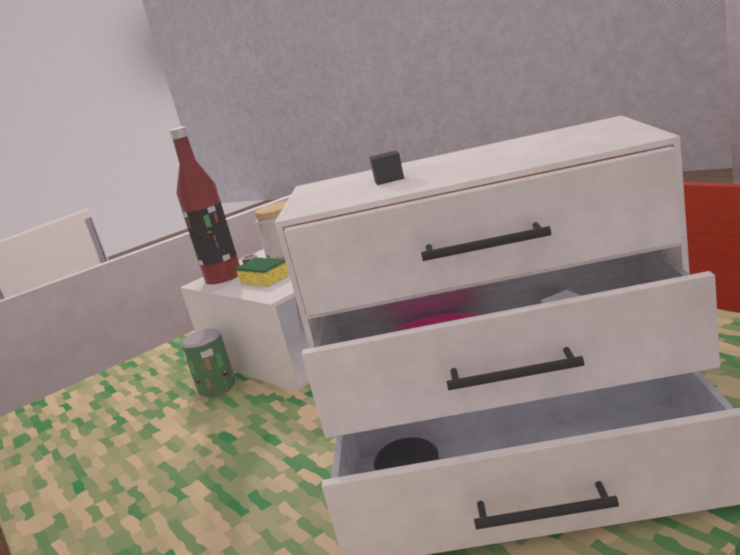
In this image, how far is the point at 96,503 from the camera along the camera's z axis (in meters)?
1.000

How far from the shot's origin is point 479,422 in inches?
36.15

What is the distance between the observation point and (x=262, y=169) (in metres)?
6.208

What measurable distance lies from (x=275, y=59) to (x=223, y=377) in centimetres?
484.2

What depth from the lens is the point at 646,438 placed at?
68.8 centimetres

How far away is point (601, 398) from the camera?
90.1cm

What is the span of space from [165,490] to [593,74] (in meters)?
4.023

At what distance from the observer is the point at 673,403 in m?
0.898

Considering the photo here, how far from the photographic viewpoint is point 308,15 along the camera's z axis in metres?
5.267

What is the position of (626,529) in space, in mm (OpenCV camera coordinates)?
(276, 272, 725)

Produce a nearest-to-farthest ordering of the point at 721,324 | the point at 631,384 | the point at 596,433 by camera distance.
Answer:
the point at 596,433
the point at 631,384
the point at 721,324

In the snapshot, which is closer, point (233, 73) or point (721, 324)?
point (721, 324)

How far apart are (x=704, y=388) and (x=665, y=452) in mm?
126

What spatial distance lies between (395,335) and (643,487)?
305 millimetres

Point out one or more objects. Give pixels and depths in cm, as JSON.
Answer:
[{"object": "can", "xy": [208, 362], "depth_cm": 122.2}, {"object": "sponge", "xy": [262, 271], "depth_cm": 122.2}]

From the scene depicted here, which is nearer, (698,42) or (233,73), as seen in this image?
(698,42)

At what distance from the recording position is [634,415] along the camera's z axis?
0.896 meters

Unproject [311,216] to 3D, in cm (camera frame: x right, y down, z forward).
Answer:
(-6.9, -7.1, 79.2)
